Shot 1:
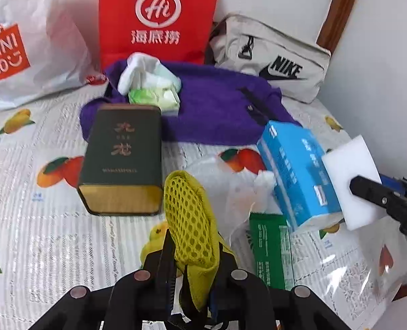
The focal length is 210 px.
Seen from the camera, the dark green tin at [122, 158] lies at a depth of 180 mm.
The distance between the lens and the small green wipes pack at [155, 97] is 306 mm.
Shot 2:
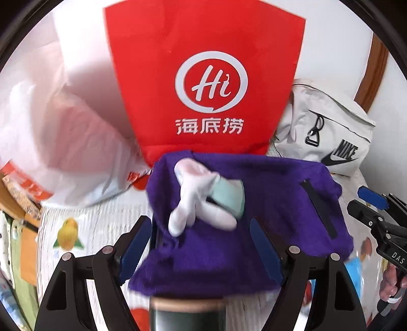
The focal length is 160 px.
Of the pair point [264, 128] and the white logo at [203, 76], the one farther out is point [264, 128].
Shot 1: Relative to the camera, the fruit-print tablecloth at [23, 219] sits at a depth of 167 mm.
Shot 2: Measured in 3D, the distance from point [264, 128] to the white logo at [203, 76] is 125 mm.
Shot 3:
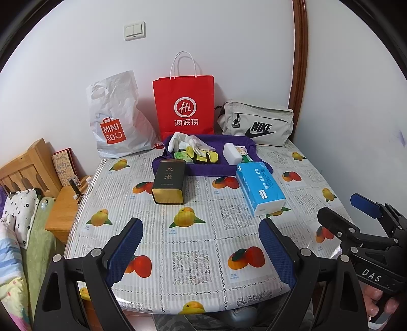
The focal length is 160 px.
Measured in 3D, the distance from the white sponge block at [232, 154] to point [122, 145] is 399 mm.
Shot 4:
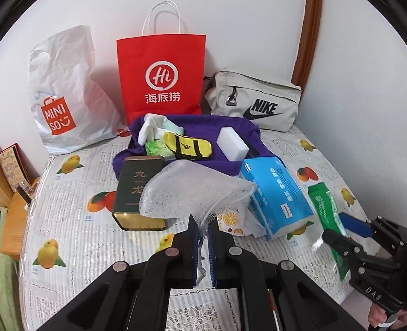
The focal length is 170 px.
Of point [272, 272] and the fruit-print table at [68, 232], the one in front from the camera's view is point [272, 272].
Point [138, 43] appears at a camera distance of 310 mm.
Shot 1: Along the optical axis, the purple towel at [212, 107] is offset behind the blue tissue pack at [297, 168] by 124 mm.
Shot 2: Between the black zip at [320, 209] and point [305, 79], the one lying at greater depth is the black zip at [320, 209].
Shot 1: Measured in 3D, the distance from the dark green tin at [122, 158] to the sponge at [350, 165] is 220 mm.
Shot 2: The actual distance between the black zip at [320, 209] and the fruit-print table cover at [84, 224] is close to 435 mm.
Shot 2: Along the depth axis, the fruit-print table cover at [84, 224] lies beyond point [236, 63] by 72 mm.
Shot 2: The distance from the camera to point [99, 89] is 220 mm.
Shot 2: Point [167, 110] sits 186 mm from the camera.
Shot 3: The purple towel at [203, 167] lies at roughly 482 mm from the camera.
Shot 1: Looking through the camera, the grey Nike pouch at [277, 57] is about 431 mm away.
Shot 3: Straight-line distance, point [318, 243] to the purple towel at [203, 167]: 408 mm.
